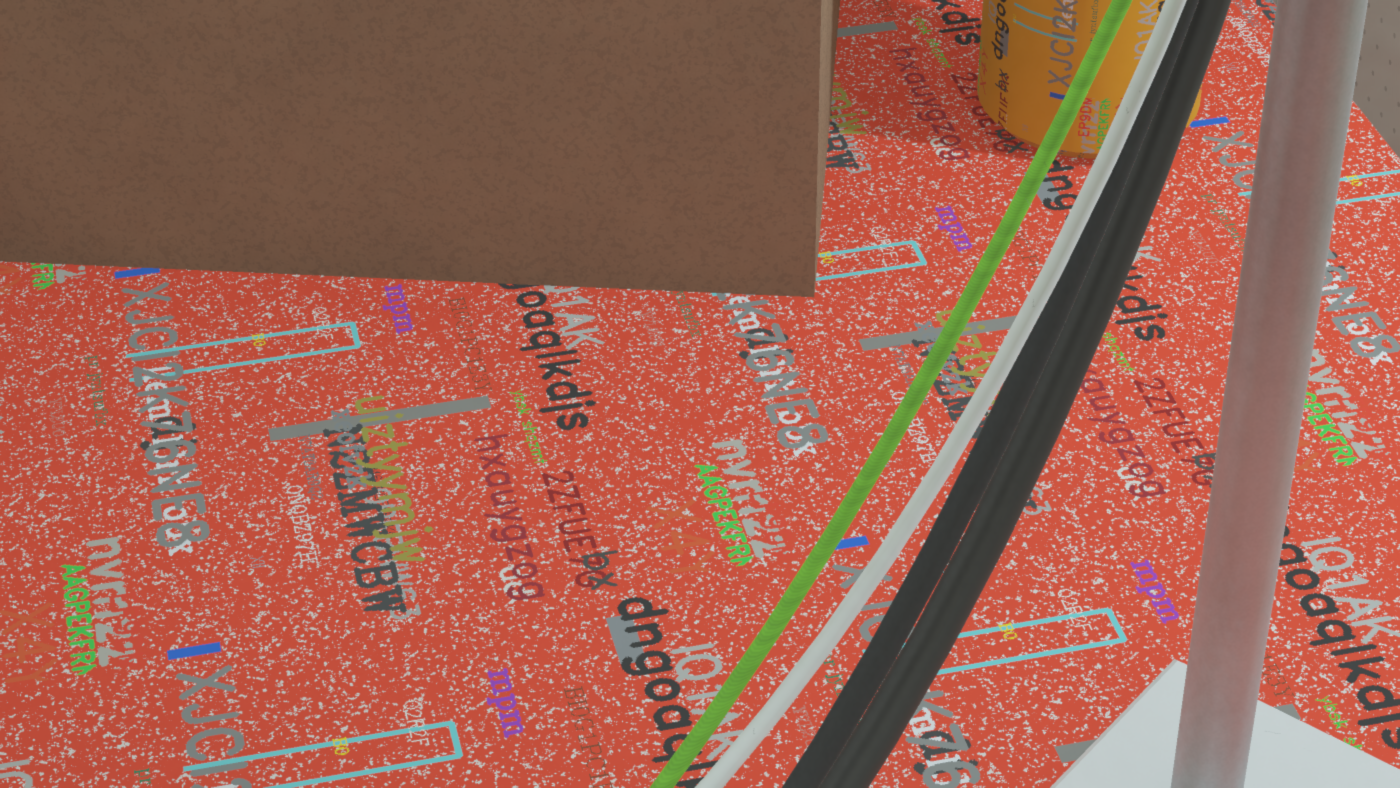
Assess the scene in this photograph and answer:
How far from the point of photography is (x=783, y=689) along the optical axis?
50.0 centimetres

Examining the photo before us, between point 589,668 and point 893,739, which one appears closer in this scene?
point 893,739

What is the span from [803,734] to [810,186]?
206 mm

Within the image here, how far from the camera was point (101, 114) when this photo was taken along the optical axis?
90.5 cm

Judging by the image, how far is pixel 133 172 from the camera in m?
0.917

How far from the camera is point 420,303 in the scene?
924 mm

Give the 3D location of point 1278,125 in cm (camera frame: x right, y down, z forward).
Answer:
(11.9, -5.5, 58.6)

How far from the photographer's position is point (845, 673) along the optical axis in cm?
78.5

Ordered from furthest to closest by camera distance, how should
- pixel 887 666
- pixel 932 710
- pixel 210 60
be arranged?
pixel 210 60, pixel 932 710, pixel 887 666

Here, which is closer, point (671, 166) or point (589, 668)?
point (589, 668)

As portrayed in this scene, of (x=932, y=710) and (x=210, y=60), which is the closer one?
(x=932, y=710)

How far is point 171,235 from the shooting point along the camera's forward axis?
0.931 metres

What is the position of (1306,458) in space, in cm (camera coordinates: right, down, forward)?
(18.3, 1.9, 85.8)

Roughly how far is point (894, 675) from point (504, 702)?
0.257 m

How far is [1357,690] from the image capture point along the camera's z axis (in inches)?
30.67

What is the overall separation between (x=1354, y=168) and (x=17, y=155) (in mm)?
451

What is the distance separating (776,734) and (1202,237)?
276mm

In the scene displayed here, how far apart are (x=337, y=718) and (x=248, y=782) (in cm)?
3.2

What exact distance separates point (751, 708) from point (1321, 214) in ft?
0.804

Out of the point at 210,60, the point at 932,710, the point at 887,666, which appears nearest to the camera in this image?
the point at 887,666

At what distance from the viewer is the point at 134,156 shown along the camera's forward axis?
91.3cm

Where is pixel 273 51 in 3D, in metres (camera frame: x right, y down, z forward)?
(-0.133, -0.106, 0.885)

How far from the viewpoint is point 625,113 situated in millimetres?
888
